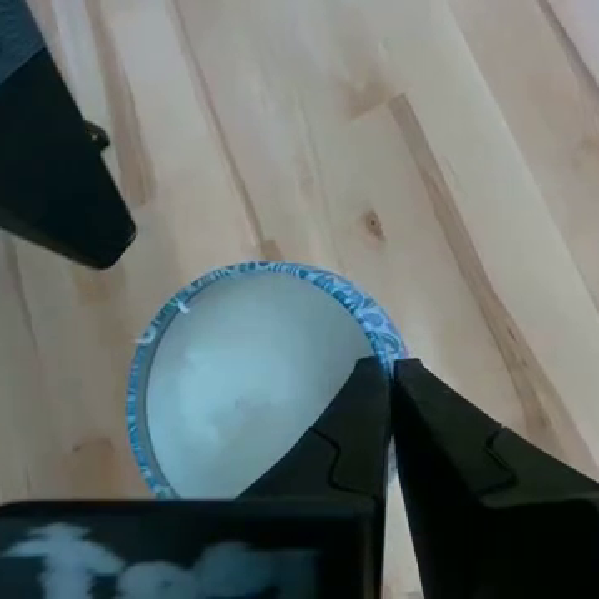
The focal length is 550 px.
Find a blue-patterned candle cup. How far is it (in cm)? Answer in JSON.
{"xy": [257, 340], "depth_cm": 12.2}
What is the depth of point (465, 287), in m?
0.304
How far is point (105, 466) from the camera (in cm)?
35.9
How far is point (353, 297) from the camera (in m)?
0.117
